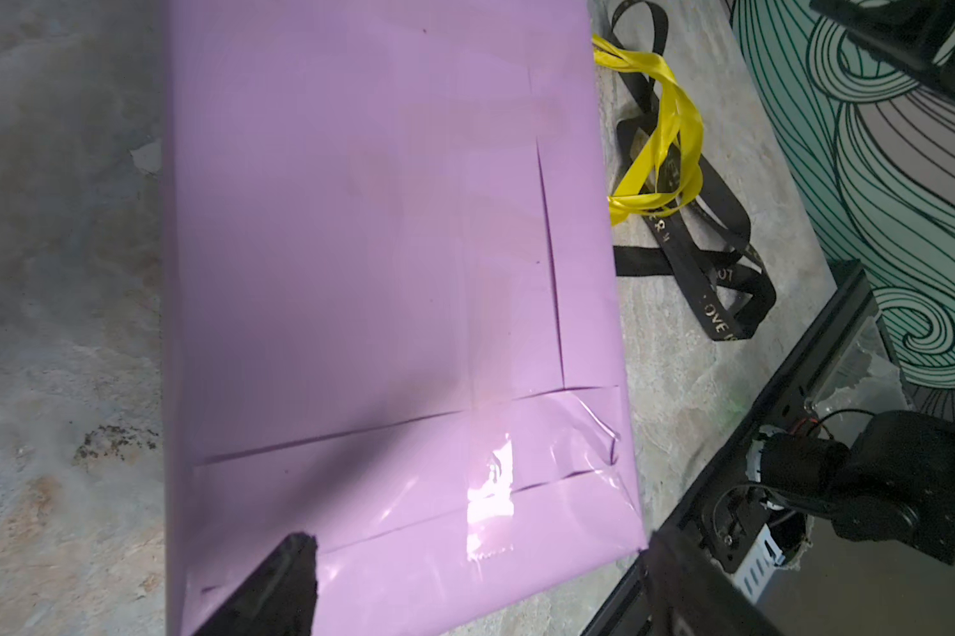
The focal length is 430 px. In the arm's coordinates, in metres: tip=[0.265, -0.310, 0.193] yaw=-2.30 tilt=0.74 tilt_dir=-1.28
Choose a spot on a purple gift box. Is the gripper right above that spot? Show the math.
Purple gift box: pixel (394, 395)
Going straight down, the gripper lands at: (415, 488)
Offset right in the image: about -0.008 m
Offset up in the image: about 0.028 m
Image right, in the arm's axes = (cos(yaw), sin(yaw)) = (cos(-2.30), sin(-2.30)) = (-0.666, -0.746)
Image up, in the arm's axes = (-sin(yaw), cos(yaw)) = (0.746, -0.666)
Move = offset right * image right + offset up * image up = -0.008 * (-0.666, -0.746) + 0.028 * (0.746, -0.666) = (0.026, -0.013) m
Goal = tip + move = (0.265, -0.310) + (0.026, -0.013) = (0.291, -0.323) m
Length of the move = sqrt(0.026^2 + (-0.013)^2) = 0.029 m
Lined up (within 0.02 m)? 0.029 >= 0.02, so no
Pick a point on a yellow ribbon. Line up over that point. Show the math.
Yellow ribbon: pixel (679, 121)
Going straight down, the gripper lands at: (415, 488)
Offset right in the image: about 0.262 m
Offset up in the image: about 0.235 m
Image right, in the arm's axes = (cos(yaw), sin(yaw)) = (cos(-2.30), sin(-2.30)) = (-0.666, -0.746)
Image up, in the arm's axes = (-sin(yaw), cos(yaw)) = (0.746, -0.666)
Move = offset right * image right + offset up * image up = 0.262 * (-0.666, -0.746) + 0.235 * (0.746, -0.666) = (0.001, -0.352) m
Goal = tip + move = (0.265, -0.310) + (0.001, -0.352) = (0.266, -0.662) m
Length of the move = sqrt(0.001^2 + (-0.352)^2) = 0.352 m
Lined up before moving (within 0.02 m)? 0.352 >= 0.02, so no
